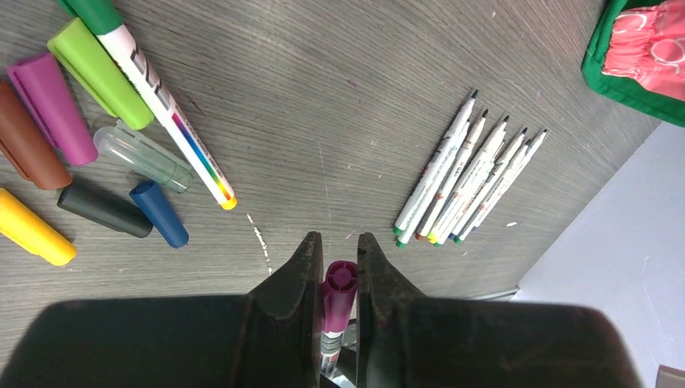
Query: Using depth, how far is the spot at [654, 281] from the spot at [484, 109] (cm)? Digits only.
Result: 56.5
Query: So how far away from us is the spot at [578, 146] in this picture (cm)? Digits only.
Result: 45.1
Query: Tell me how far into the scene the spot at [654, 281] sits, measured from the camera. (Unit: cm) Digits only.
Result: 59.3
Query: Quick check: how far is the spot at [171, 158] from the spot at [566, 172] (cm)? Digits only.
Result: 51.0
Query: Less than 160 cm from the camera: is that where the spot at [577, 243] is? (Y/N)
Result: Y.
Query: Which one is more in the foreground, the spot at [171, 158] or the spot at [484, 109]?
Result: spot at [171, 158]
